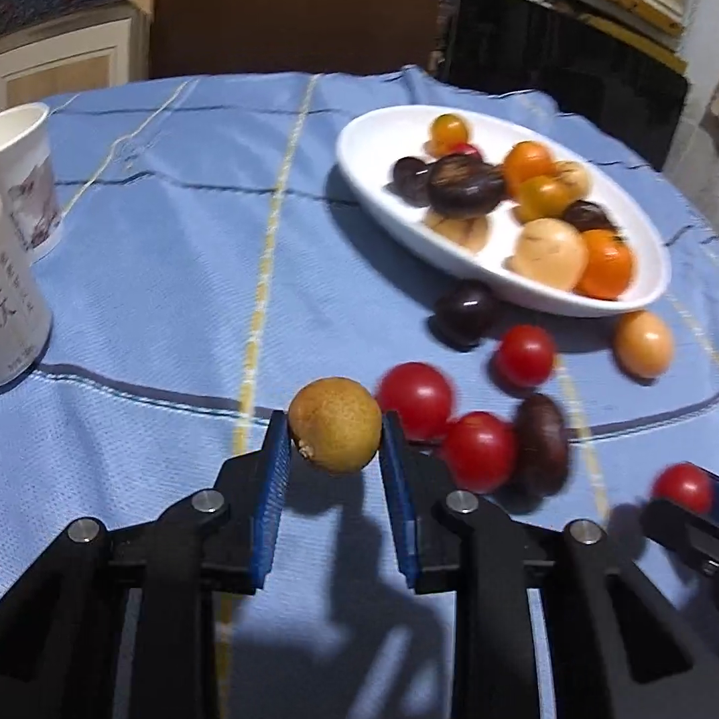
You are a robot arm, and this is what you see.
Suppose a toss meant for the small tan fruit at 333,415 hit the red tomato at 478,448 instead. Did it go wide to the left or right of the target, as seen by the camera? Right.
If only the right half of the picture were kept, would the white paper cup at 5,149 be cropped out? Yes.
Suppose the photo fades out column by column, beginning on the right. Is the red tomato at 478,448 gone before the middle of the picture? Yes.
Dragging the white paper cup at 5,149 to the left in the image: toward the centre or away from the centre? Away from the centre.
